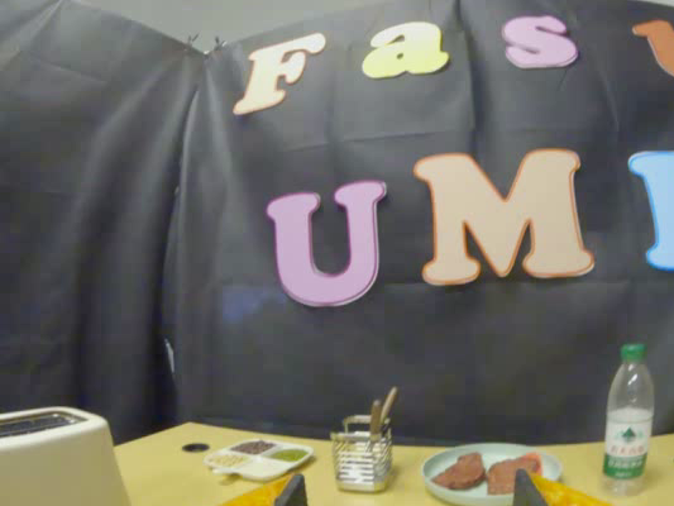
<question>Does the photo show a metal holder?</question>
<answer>Yes.</answer>
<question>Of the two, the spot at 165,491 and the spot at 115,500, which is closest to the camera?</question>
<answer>The closer one is the spot at 115,500.</answer>
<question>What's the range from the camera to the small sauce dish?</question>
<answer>Looks like 63.6 cm.</answer>
